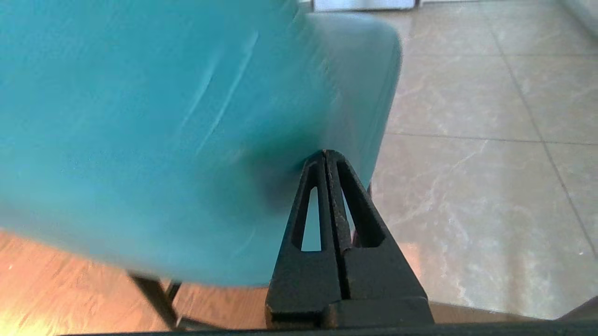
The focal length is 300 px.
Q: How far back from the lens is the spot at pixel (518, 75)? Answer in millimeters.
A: 1224mm
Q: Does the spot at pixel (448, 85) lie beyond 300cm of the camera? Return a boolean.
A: false
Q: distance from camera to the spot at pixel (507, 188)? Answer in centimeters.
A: 88.6cm
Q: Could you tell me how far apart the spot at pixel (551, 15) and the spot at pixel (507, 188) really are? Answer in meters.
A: 1.218m
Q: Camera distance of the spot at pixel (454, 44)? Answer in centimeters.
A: 143.7cm
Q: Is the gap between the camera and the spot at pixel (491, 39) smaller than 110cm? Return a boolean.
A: false
